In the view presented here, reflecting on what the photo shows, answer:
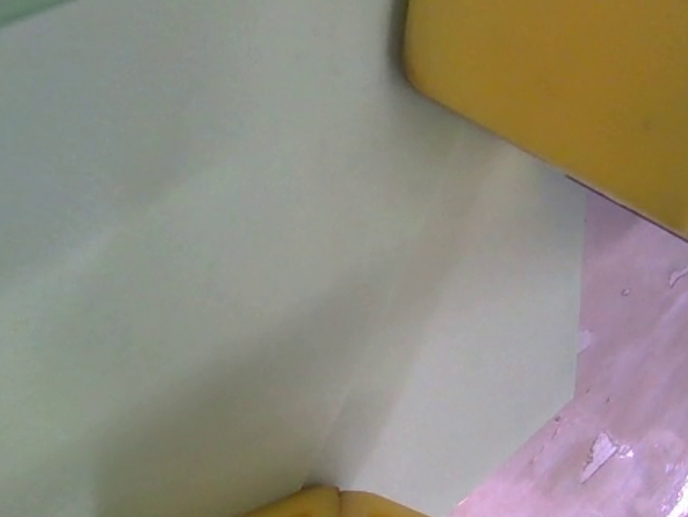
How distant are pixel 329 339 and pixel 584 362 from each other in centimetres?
7.4

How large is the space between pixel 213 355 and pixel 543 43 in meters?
0.045

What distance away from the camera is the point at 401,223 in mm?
84

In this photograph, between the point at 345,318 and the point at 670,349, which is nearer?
the point at 345,318

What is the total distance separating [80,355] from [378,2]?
0.048m

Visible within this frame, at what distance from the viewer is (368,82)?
0.240 feet

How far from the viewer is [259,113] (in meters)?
0.065

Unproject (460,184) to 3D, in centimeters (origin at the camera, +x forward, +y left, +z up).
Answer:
(8.9, -1.6, 1.0)

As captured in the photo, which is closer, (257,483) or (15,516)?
(15,516)

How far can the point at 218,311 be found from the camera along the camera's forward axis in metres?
0.069

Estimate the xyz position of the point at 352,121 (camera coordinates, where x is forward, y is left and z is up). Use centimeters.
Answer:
(7.3, -0.1, 1.5)

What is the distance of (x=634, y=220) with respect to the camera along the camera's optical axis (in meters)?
0.128

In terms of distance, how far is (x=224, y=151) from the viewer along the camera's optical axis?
0.210ft

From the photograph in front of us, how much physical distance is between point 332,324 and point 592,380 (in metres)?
0.081

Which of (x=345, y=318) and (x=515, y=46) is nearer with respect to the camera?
(x=515, y=46)

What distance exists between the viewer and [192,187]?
63 millimetres

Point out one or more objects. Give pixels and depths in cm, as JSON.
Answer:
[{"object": "paper", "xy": [151, 267], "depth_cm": 6.3}]

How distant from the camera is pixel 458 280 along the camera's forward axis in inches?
3.77
